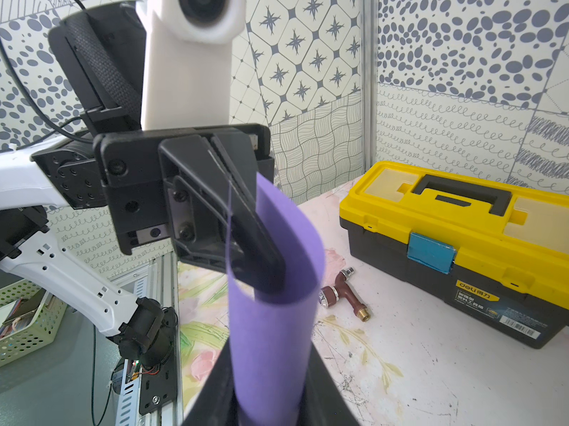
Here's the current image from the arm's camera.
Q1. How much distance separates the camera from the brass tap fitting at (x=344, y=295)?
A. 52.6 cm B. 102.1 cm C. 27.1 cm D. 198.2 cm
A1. A

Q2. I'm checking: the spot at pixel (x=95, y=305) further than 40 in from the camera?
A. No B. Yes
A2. A

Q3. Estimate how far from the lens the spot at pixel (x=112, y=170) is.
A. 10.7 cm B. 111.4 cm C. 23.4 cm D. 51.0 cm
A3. A

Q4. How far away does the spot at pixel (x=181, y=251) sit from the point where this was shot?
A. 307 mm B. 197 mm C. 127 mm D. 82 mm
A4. C

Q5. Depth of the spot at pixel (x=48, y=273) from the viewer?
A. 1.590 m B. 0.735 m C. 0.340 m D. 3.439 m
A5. C

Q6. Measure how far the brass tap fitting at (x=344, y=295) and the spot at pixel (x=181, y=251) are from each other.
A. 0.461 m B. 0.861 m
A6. A

